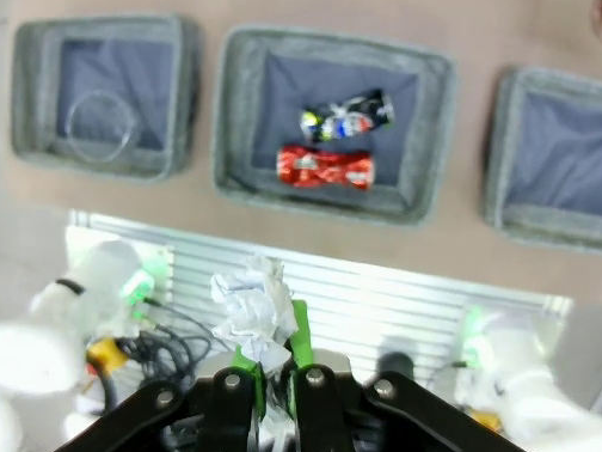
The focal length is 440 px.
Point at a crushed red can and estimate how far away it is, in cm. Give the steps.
Pixel: (303, 166)
Edges: (277, 166), (372, 169)
Size in the image = sqrt((372 - 277)^2 + (169 - 166)^2) = 95 px
True size: about 12.2 cm
Depth = focal length * true size / size in the image = 440 * 12.2 / 95 = 56.5 cm
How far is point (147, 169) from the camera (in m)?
0.639
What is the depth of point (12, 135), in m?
0.598
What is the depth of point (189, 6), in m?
0.568
